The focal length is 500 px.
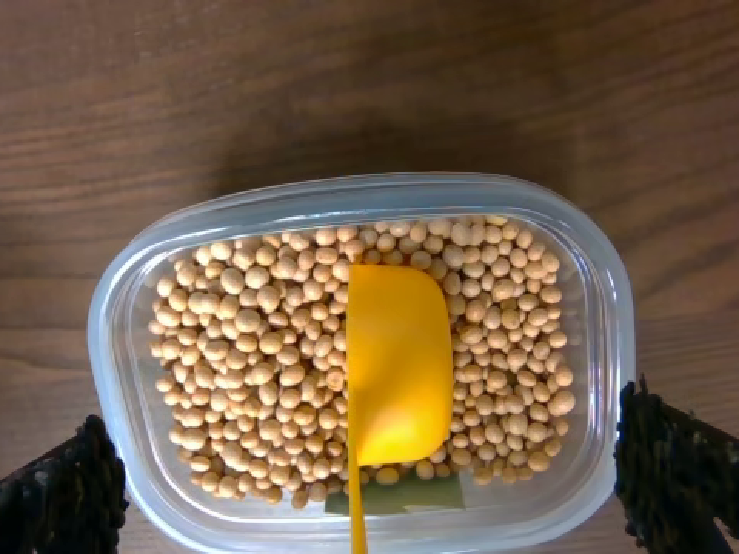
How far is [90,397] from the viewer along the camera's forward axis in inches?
9.23

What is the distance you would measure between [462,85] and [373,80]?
3.5 cm

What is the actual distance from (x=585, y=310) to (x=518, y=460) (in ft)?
0.189

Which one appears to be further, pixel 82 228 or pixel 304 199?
pixel 82 228

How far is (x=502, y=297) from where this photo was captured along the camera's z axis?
0.164 meters

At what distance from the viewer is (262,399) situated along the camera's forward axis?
163 millimetres

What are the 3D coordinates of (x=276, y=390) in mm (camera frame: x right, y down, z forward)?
(-31, 37, 164)

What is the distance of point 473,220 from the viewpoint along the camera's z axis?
15.6 cm

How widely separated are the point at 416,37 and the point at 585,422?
0.494 feet

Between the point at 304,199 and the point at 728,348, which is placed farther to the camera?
the point at 728,348

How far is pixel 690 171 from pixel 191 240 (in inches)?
7.49

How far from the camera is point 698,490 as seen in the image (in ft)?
0.235

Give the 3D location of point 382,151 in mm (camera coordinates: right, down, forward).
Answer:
(5, -51, 202)

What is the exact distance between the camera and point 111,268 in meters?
0.142

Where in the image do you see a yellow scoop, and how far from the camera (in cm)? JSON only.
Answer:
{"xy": [397, 362], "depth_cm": 14.8}

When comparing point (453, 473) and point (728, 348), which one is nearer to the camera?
point (453, 473)

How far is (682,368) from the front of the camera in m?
0.222

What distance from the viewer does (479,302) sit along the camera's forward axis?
6.48 inches

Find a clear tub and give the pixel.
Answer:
[356,208]
